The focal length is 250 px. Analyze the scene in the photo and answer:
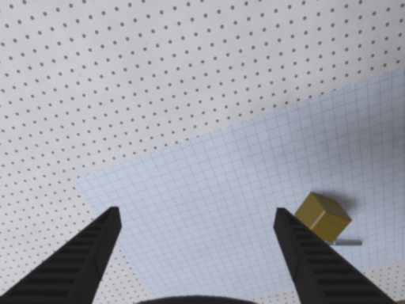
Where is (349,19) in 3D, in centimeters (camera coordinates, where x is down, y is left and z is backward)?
(-10.1, -11.1, -19.0)

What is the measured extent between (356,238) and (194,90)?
251 millimetres

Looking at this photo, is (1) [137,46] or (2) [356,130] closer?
(1) [137,46]

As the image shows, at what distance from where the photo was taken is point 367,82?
0.692 ft

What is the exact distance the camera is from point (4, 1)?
179 millimetres

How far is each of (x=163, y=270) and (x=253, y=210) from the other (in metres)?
0.136

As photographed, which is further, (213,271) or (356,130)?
(213,271)

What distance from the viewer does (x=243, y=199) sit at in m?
0.261

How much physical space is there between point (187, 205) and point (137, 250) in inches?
3.43

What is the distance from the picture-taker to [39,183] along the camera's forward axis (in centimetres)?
24.6

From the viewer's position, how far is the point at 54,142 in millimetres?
228

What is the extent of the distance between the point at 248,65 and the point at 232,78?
17 mm

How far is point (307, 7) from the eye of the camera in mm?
186

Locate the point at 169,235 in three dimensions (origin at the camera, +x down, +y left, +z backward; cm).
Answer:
(9.3, 3.7, -28.0)

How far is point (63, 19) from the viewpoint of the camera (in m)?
0.185

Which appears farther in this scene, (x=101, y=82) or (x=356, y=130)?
(x=356, y=130)

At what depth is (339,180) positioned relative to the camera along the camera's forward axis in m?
0.254

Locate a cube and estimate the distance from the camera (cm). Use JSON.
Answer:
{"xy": [322, 216], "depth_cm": 23.2}
